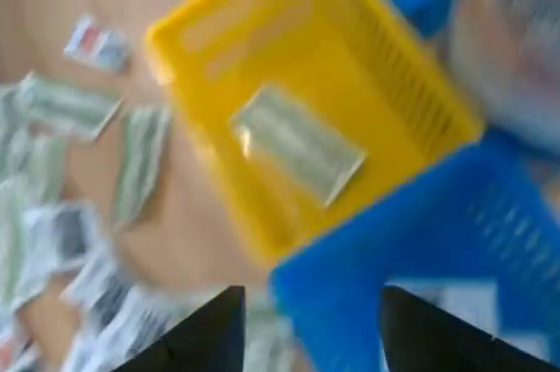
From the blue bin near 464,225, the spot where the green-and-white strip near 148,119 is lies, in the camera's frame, 18.6 cm left, 7.2 cm up and 6.3 cm forward.
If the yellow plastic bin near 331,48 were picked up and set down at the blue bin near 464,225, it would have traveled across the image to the right.
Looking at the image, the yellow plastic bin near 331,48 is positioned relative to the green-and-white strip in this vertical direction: up.
